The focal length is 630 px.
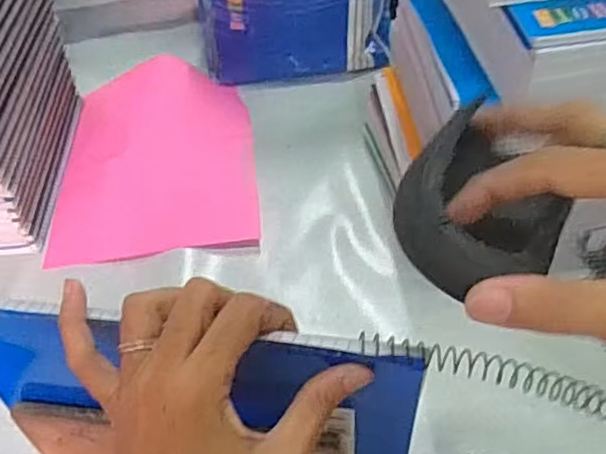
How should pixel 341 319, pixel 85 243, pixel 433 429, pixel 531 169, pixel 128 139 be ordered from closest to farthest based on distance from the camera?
pixel 531 169, pixel 433 429, pixel 341 319, pixel 85 243, pixel 128 139

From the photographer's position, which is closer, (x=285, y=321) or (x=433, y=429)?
(x=285, y=321)

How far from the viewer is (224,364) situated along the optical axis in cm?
26.1

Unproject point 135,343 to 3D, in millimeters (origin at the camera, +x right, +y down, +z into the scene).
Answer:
(-77, 53, 278)

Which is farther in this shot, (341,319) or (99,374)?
(341,319)

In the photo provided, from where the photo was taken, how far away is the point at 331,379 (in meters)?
0.28

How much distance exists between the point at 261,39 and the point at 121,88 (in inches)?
6.57

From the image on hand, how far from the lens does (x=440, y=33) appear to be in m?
0.50

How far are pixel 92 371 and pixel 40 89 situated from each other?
43.3 centimetres

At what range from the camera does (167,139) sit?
2.208 ft

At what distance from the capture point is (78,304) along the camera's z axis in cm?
28.7

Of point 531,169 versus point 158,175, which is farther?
point 158,175

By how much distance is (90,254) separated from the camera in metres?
0.60

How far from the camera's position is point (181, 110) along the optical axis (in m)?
0.69

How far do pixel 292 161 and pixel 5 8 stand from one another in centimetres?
29.6

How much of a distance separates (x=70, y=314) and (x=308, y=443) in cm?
12.4

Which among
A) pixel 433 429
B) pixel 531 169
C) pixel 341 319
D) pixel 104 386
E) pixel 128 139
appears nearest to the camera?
pixel 531 169

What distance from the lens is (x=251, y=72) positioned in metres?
0.75

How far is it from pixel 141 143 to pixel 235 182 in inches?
4.60

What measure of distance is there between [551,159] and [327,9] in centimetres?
49.8

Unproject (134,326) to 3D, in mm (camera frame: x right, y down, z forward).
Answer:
(-77, 46, 278)

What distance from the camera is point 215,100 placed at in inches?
27.46

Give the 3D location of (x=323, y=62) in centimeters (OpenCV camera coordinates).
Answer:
(2.1, -18.2, 73.4)
